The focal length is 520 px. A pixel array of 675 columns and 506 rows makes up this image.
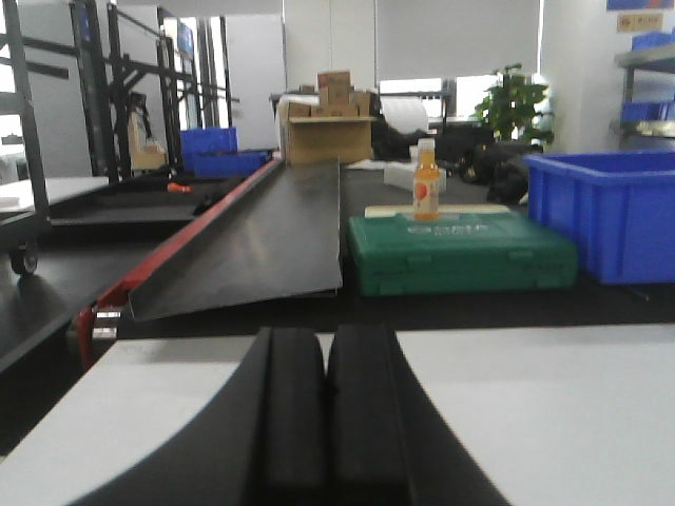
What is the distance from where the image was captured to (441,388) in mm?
616

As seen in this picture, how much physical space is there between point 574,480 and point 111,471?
42.1 cm

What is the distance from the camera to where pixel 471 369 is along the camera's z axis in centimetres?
65.6

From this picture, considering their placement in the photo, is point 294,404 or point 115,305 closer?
point 294,404

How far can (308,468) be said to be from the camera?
7.6cm

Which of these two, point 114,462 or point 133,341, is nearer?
point 114,462

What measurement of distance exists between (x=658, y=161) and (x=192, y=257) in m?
0.970

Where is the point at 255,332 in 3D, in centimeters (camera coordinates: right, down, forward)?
(-10.5, 15.2, 78.0)

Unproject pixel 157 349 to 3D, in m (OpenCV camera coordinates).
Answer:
(-0.241, 0.170, 0.750)

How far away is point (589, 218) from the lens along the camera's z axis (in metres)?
0.828

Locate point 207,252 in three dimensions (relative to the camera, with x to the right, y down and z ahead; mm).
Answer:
(-237, 43, 1039)

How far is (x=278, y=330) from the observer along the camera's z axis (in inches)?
4.53

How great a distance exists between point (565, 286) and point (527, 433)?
35.1 cm

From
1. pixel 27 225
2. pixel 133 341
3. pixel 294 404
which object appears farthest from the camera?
pixel 27 225

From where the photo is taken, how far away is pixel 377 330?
11.1 centimetres

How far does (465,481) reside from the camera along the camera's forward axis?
0.072 metres

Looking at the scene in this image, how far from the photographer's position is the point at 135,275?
960 mm

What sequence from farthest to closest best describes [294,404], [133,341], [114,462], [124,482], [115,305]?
[115,305]
[133,341]
[114,462]
[294,404]
[124,482]

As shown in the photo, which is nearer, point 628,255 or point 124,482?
point 124,482

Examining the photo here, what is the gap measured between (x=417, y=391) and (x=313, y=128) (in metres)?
2.658

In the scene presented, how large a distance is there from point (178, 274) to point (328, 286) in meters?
0.318

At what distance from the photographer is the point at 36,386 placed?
0.746 m

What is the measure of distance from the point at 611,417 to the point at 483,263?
0.975ft
